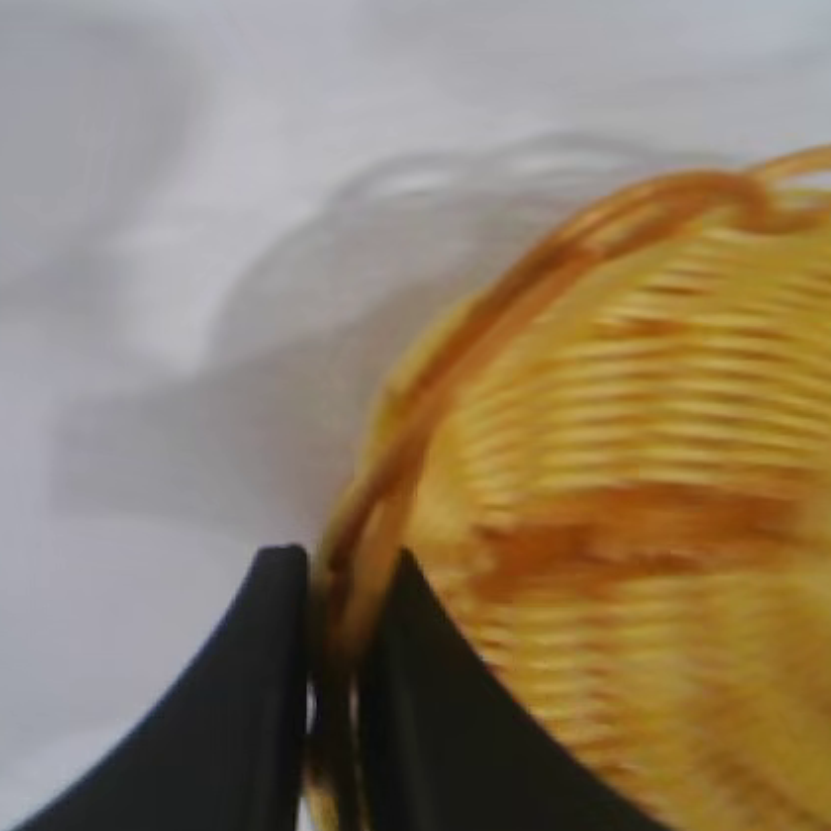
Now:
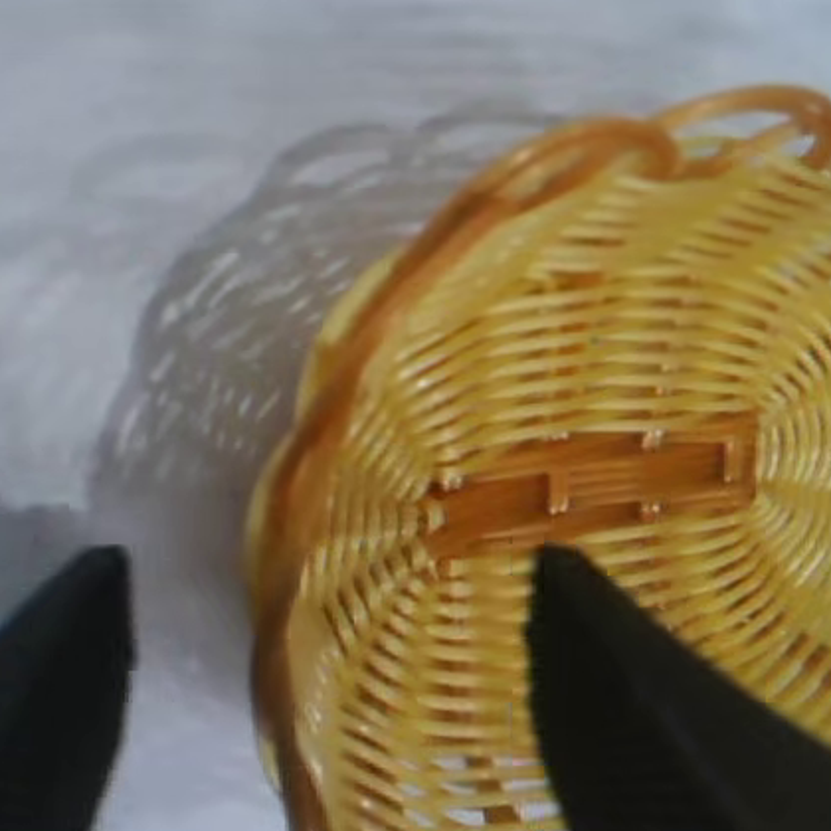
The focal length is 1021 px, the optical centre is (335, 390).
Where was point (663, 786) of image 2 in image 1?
on the gripper
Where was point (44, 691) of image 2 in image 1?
on the gripper
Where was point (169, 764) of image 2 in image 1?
out of view
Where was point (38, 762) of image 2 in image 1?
on the gripper
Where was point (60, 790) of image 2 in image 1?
on the gripper
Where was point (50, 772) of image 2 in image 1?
on the gripper
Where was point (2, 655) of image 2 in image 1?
on the gripper
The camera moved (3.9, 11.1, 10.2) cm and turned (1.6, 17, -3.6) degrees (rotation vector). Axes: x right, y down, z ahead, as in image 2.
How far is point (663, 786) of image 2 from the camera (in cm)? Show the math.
Same point in image 1: it moves with the camera, so can't triangulate
Depth by eye ≈ 8.3 cm
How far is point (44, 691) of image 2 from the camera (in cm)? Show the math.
Same point in image 1: it moves with the camera, so can't triangulate
Depth by eye ≈ 9.2 cm
